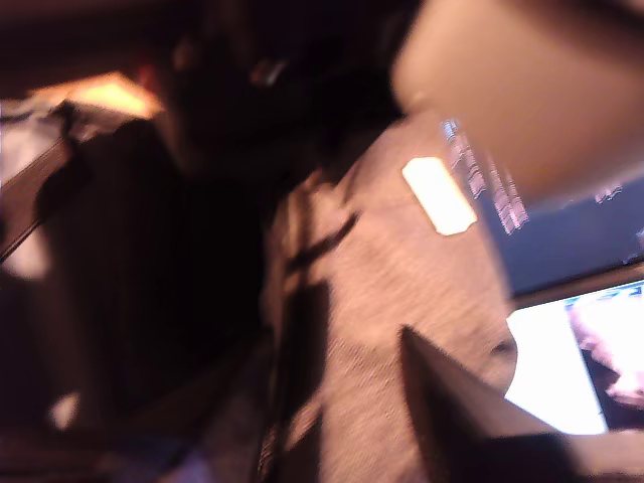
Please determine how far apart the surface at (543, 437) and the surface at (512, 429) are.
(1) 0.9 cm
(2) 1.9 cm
2
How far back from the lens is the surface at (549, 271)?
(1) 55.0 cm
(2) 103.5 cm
1
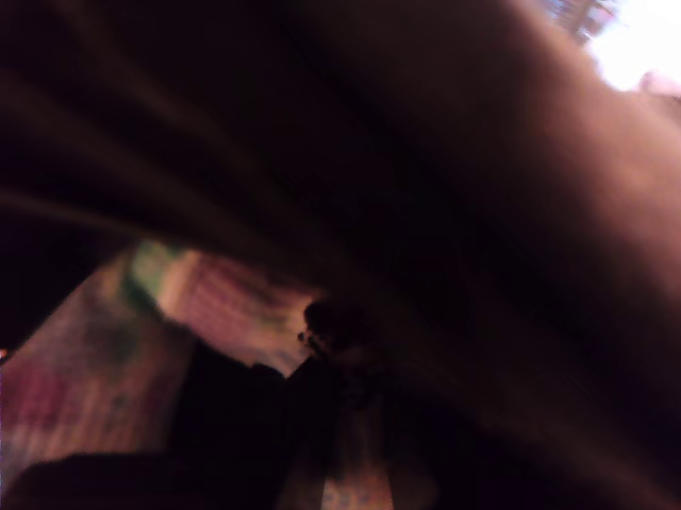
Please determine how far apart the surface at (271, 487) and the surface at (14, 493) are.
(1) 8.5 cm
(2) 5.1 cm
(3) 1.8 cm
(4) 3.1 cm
4
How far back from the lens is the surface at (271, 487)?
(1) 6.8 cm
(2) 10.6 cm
1
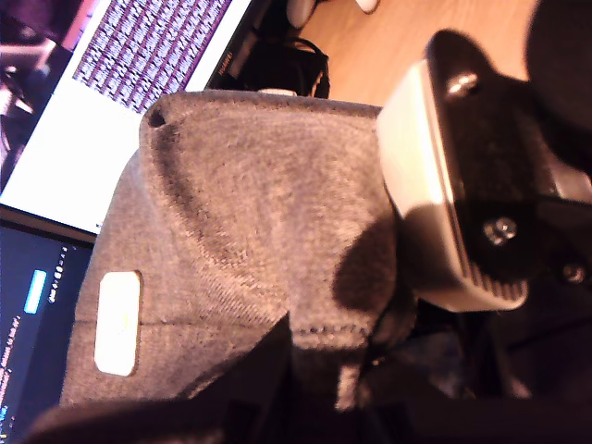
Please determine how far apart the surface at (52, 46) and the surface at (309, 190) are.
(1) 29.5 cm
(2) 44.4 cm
2
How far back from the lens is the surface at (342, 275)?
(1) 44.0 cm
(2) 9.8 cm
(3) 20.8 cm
2
